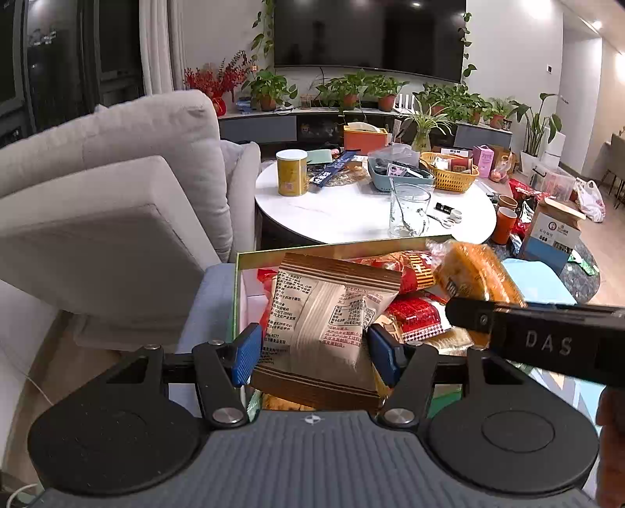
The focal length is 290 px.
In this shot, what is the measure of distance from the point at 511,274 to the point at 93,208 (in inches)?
23.33

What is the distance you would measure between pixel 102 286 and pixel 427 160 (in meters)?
1.008

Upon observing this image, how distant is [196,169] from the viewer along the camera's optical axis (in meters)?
0.388

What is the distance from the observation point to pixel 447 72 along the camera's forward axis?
74.73 inches

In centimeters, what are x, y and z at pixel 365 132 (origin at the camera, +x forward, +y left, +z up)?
(103.6, -20.9, 50.3)

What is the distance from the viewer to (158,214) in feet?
0.949

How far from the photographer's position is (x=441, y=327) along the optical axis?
0.265 metres

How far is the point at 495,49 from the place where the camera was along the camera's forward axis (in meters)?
1.723

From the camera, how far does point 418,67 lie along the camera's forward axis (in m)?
1.887

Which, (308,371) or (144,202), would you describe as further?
(144,202)

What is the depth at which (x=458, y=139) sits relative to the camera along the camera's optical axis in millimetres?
2110

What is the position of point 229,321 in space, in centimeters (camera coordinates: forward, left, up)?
(33.4, 9.7, -7.0)

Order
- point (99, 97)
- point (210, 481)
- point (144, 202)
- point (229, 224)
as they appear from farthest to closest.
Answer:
point (99, 97)
point (229, 224)
point (144, 202)
point (210, 481)

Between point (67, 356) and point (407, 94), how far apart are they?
9.087 feet

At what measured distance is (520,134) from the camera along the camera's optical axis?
84.22 inches

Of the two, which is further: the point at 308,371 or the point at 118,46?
the point at 118,46

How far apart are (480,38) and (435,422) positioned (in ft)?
9.803

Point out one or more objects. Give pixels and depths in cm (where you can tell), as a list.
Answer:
- yellow basket (448, 176): 81.0 cm
- grey sofa (117, 195): 26.9 cm
- yellow can (292, 172): 76.2 cm
- round white table (352, 215): 72.1 cm
- green-rimmed box (236, 297): 27.4 cm
- glass jug (408, 211)
